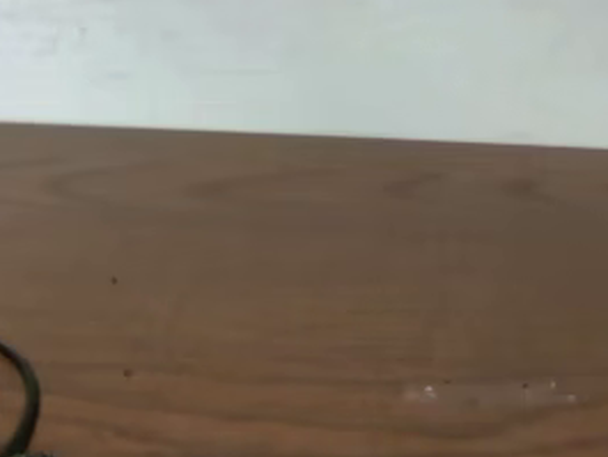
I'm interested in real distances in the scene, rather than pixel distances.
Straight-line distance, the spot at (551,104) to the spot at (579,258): 17.4 centimeters.
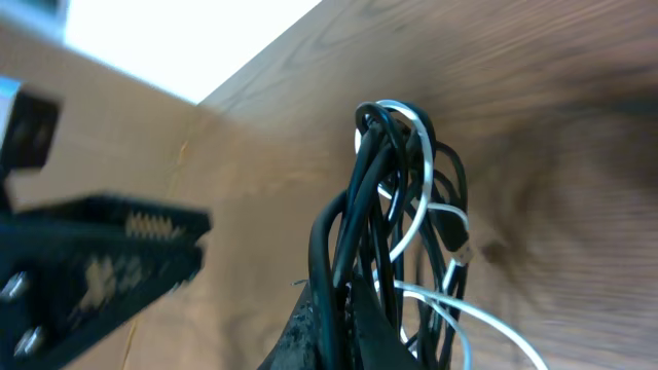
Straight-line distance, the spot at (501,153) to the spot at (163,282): 25.1 centimeters.
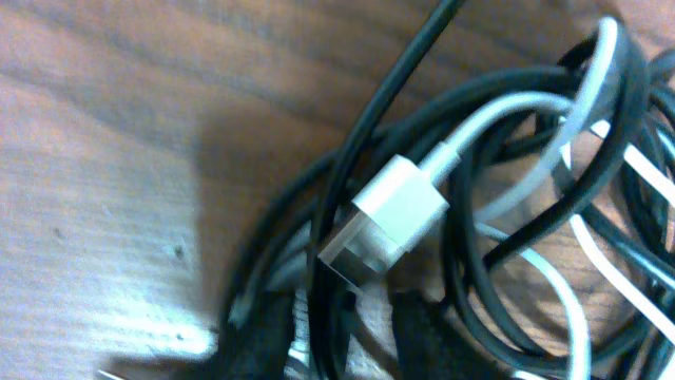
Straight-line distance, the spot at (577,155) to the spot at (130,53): 12.4 centimeters.
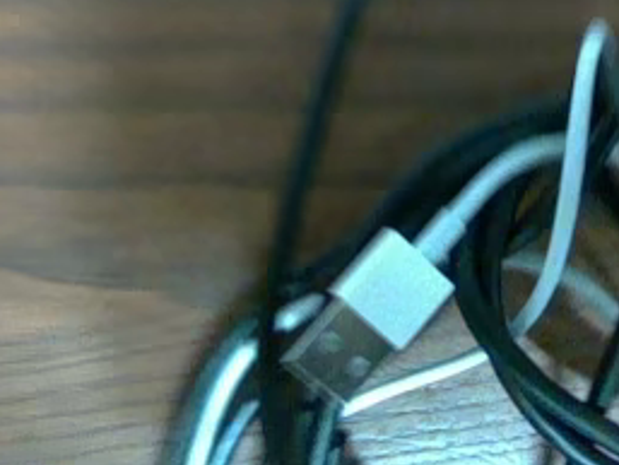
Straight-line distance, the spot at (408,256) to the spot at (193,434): 5.5 centimeters.
